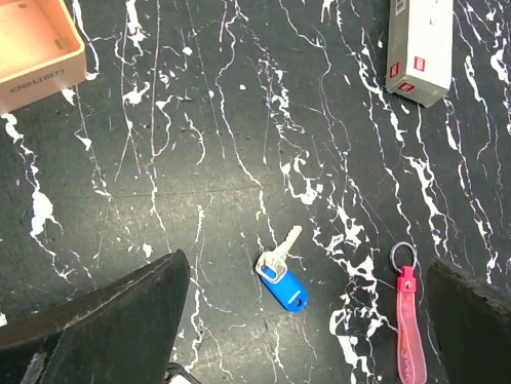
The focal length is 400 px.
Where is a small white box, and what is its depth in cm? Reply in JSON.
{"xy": [418, 75], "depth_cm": 36.5}
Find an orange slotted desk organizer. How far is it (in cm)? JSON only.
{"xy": [48, 34], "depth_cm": 26.4}
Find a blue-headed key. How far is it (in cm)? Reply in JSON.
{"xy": [277, 277], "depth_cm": 31.4}
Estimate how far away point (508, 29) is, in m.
0.488
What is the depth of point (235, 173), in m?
0.314
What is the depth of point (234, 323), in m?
0.300
